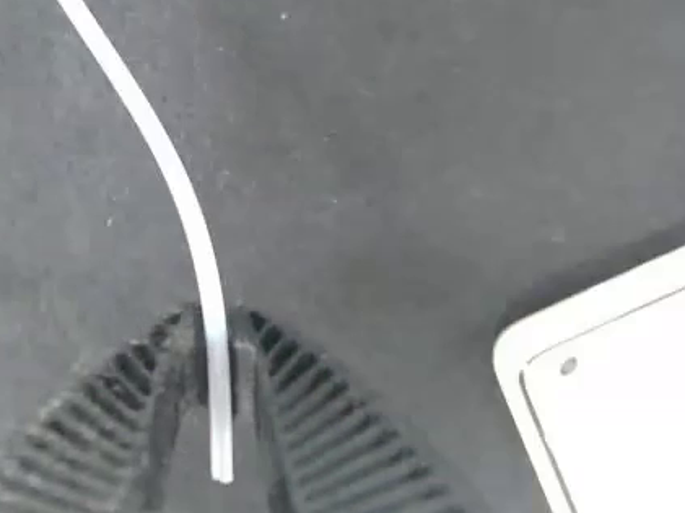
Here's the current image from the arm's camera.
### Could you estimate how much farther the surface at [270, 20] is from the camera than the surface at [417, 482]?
It's 0.043 meters farther away.

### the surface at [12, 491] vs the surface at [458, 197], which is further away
The surface at [458, 197] sits farther back.

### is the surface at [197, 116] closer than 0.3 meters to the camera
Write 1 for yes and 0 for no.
1

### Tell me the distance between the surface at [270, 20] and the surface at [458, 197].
The distance is about 0.050 meters.

